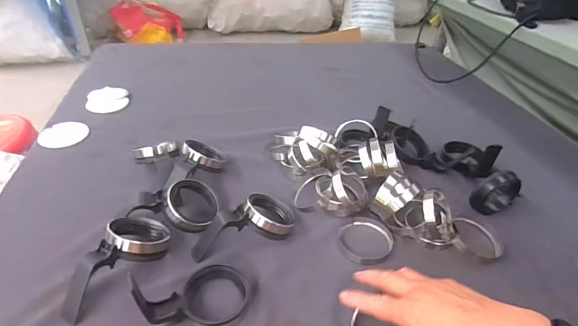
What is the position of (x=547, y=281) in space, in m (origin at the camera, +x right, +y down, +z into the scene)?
(0.318, 0.146, 0.448)

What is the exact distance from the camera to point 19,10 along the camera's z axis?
1.726m

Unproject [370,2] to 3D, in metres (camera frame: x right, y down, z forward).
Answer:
(0.509, -1.002, 2.270)

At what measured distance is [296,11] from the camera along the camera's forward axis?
2.401 m

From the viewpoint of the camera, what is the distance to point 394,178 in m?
0.492

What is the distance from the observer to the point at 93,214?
50.3 centimetres

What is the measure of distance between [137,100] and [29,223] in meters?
0.351

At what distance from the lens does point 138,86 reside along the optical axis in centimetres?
79.8

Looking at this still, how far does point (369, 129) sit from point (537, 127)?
1.112 ft

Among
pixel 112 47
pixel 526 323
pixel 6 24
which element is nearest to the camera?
pixel 526 323

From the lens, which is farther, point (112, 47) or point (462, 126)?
point (112, 47)

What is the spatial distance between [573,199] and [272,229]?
0.470 m

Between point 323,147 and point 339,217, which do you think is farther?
point 323,147

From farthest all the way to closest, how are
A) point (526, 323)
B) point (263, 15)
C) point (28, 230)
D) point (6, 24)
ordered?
1. point (263, 15)
2. point (6, 24)
3. point (28, 230)
4. point (526, 323)

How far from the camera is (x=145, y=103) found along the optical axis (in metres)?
0.752

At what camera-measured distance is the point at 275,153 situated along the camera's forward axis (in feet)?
1.979

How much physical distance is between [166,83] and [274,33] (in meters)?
1.845

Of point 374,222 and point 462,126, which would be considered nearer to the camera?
point 374,222

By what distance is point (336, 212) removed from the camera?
0.510 meters

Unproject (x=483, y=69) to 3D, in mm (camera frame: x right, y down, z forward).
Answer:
(528, -254, 986)

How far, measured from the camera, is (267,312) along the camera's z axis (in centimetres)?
39.5

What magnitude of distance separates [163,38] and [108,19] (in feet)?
1.135

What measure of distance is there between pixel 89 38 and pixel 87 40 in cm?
3.6
